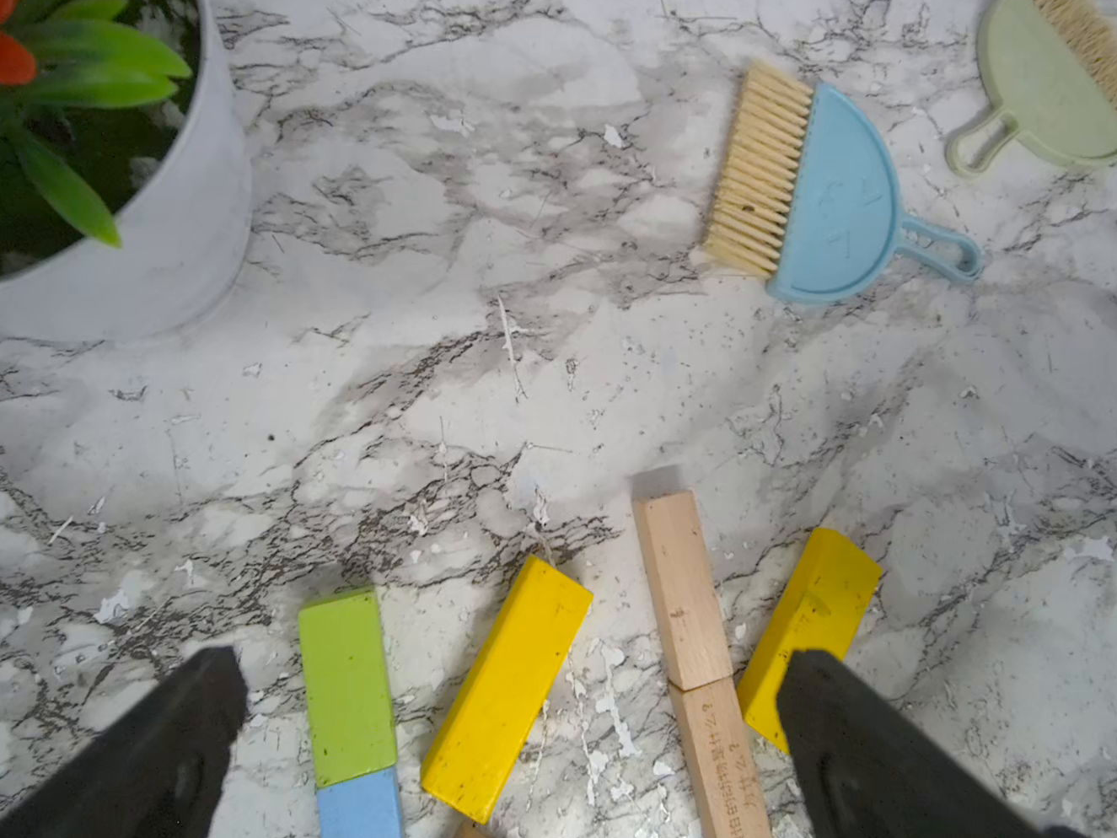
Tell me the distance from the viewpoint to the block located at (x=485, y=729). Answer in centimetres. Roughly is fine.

The z-distance from the camera to the block located at (x=485, y=729) is 22 cm.

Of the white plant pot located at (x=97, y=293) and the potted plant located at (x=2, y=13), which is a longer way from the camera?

Comparing the potted plant located at (x=2, y=13) and the white plant pot located at (x=97, y=293), the more distant object is the white plant pot.

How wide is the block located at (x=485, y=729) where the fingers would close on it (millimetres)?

The real width of the block located at (x=485, y=729) is roughly 32 mm.

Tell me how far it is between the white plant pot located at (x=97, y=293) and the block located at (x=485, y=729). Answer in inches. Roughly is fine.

distance from the white plant pot located at (x=97, y=293) to the block located at (x=485, y=729) is roughly 8 in

